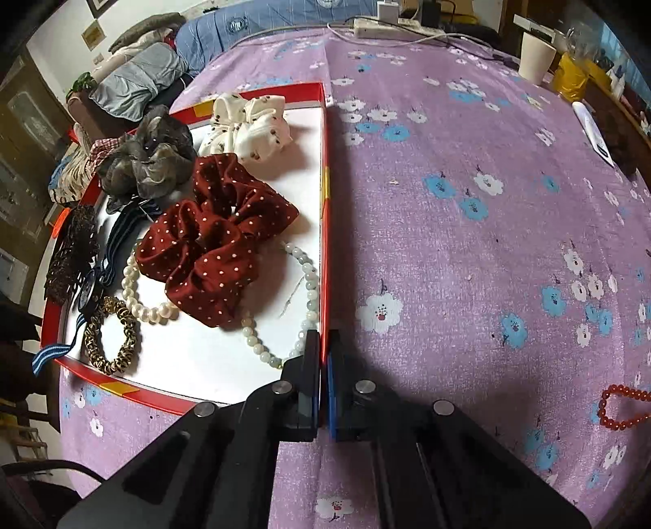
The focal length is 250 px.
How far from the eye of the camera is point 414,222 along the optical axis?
0.151 metres

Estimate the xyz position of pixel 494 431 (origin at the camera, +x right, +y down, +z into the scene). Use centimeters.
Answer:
(9.7, 9.0, 9.6)

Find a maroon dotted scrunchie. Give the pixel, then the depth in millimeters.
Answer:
[212, 244], 117 millimeters

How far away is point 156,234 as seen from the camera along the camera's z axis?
12.2 cm

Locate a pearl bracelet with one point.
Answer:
(138,301)

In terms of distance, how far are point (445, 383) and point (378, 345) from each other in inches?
1.72

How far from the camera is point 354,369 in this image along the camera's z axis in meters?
0.089

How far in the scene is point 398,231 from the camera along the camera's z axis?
0.149 metres

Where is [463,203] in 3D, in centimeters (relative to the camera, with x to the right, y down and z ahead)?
(9.9, -4.9, 15.3)

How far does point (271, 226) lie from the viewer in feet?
0.448

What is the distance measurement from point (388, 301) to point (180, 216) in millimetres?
128

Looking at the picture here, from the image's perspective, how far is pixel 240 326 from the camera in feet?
0.431

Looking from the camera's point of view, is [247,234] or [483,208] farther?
[483,208]

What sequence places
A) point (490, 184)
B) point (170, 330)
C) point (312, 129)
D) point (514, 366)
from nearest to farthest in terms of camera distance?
point (514, 366) → point (170, 330) → point (490, 184) → point (312, 129)

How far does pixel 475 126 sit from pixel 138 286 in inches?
12.97

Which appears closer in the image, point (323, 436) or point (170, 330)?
point (323, 436)

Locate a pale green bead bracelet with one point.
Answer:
(309, 285)

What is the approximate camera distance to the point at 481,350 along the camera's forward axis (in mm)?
116

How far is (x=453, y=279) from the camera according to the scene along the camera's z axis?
134 millimetres

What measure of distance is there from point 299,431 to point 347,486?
2.96 inches

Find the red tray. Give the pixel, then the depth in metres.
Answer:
(324, 204), 0.130 metres
